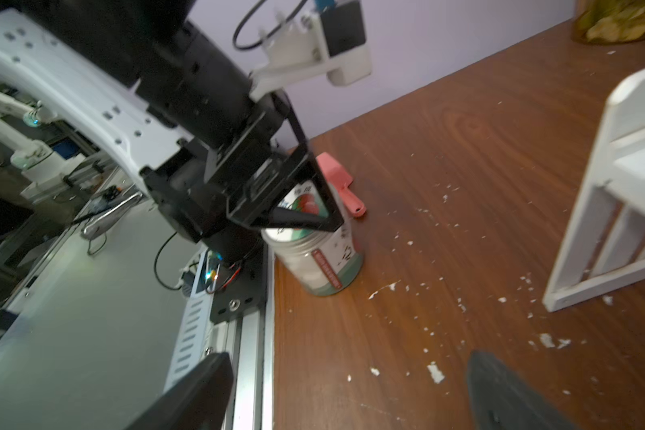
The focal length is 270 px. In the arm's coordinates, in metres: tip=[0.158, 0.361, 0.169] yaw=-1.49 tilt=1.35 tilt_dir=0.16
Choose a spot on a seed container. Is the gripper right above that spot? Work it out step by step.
Seed container: at (320, 265)
Where the gripper would land: below the image
Gap right in the image: about -0.063 m
Gap up in the image: about 0.141 m
Image right, in the arm's axes = (cos(yaw), sin(yaw)) = (cos(-1.49), sin(-1.49)) = (0.081, -0.997)
Image up, in the arm's axes = (-sin(yaw), cos(yaw)) = (0.997, 0.081)
Move = gap right * image right + gap up * image up = -0.063 * (0.081, -0.997) + 0.141 * (0.997, 0.081) = (0.135, 0.074) m
New position = tip + move = (0.158, 0.361) + (0.135, 0.074) = (0.293, 0.435) m
Distance to move = sqrt(0.135^2 + 0.074^2) = 0.154 m
Lined up (within 0.02 m)? 0.154 >= 0.02, so no
